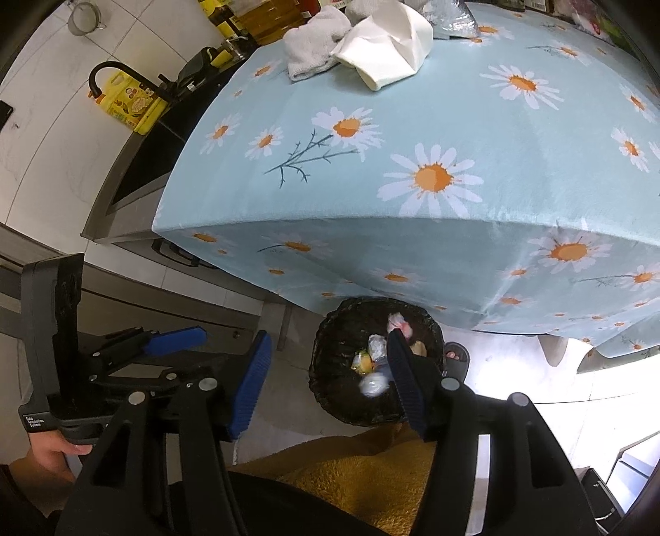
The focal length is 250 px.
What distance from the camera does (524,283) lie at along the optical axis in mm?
163

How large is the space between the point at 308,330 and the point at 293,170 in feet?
3.148

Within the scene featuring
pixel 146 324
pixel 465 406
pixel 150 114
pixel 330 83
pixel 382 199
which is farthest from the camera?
pixel 146 324

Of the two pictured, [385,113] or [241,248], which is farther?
[241,248]

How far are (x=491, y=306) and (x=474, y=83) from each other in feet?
0.787

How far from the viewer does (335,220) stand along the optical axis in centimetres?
14.5

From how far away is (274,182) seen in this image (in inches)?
6.61

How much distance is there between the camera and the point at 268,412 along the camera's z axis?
105.1cm

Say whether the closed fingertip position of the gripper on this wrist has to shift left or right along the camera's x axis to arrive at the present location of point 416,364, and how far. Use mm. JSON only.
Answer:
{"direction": "right", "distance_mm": 33}

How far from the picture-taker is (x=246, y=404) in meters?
0.076

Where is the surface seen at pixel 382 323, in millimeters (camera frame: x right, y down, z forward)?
(112, 101, 500)

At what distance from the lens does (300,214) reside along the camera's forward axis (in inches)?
5.90

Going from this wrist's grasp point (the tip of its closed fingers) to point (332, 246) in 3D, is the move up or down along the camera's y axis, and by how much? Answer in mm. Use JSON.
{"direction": "up", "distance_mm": 57}

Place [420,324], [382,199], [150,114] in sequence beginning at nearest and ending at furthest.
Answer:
[382,199]
[420,324]
[150,114]

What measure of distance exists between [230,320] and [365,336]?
2.309 feet

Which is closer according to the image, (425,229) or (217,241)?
(425,229)

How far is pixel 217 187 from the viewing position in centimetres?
20.1

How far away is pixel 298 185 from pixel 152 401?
14.3 cm

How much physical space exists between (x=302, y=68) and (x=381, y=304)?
387 millimetres

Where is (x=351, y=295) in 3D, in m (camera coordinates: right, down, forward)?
(0.045, 0.039, 0.458)

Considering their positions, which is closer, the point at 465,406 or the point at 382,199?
the point at 465,406

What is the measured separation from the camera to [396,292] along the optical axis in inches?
12.19

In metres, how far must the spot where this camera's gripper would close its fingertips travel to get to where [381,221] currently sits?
0.071

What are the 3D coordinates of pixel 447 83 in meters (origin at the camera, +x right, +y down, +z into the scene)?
(0.089, -0.141, 0.132)

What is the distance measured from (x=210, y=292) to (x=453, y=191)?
3.156 ft

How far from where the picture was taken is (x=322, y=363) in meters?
0.474

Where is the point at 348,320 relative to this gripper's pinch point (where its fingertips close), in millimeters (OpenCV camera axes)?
(41, 56, 361)
